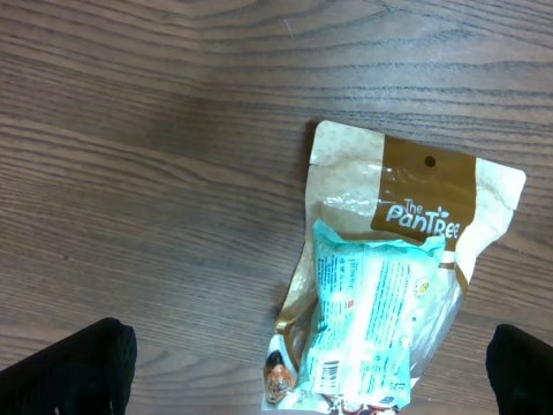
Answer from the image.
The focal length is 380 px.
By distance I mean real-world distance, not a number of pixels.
distance from pixel (478, 272) to pixel (19, 216)?
Answer: 34.3cm
Pixel (159, 39) to pixel (400, 24), how far?
Answer: 15.2cm
Length of the straight line joining pixel (153, 89) and pixel (157, 329)?
Answer: 18.4cm
What depth does the camera see pixel (400, 24) at?
Answer: 22.7cm
Guess how far pixel (19, 216) is from the lens.
Answer: 28.7cm
In this picture, how far from the camera is pixel (528, 228)?
Answer: 25.8cm
Relative to the camera, is pixel (157, 329) nearer than pixel (159, 39)? Return a boolean.
Answer: False
For this image, determine the depth of pixel (153, 89).
Answer: 25.2cm
